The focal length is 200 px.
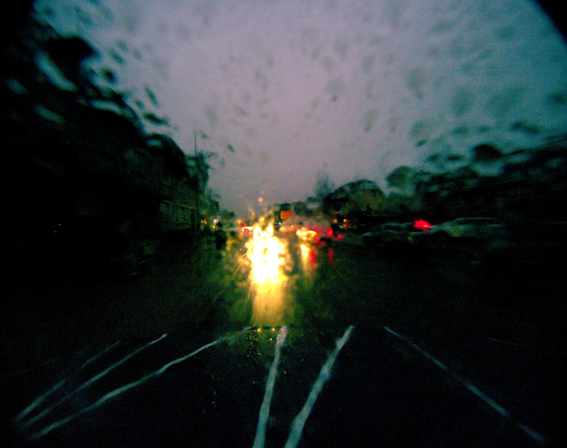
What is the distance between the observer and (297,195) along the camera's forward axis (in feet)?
126

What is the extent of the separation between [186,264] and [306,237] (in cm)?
899

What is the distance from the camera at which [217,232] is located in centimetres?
1171

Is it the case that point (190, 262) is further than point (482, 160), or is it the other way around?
point (482, 160)

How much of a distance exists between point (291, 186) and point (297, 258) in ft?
98.3

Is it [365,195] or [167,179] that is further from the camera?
[365,195]

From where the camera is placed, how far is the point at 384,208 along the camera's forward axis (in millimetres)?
47639

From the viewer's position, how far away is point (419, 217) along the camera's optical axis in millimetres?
27705

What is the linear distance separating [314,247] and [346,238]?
659 cm

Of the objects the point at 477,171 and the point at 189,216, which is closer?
the point at 189,216

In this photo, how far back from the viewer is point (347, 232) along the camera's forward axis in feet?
89.8

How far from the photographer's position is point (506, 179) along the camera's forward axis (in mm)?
24637

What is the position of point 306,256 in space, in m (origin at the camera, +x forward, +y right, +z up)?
(9.69, 1.06, -1.48)

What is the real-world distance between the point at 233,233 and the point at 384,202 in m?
41.8

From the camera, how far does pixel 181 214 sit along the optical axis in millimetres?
20000

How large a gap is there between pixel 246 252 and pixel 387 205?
149 feet

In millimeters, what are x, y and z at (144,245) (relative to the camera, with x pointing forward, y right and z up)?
(6631, -4667, -645)

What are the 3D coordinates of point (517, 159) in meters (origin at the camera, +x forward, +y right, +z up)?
(25.48, 29.80, 8.50)

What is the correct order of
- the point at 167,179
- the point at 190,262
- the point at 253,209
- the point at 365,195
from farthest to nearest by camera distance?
the point at 253,209 > the point at 365,195 > the point at 167,179 > the point at 190,262

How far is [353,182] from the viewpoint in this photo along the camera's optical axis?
5012 cm

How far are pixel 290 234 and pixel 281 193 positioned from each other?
28.0 feet

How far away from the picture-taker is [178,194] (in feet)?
60.9

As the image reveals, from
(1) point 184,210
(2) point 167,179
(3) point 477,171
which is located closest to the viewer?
(2) point 167,179
